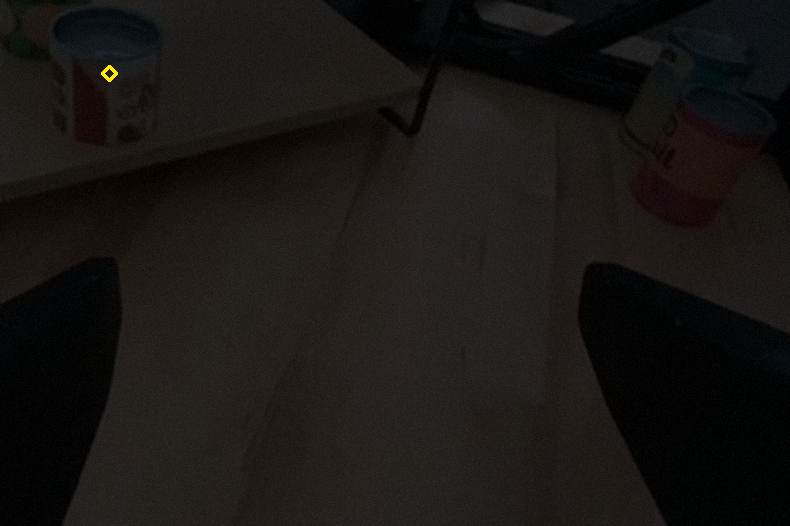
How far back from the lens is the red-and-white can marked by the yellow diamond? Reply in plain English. Measured from the camera, the red-and-white can marked by the yellow diamond is 15.4in away.
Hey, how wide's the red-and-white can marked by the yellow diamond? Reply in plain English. To fit around the red-and-white can marked by the yellow diamond, the fingers should spread 2.3in.
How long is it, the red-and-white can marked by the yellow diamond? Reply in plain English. At its longest, the red-and-white can marked by the yellow diamond measures roughly 3.3in.
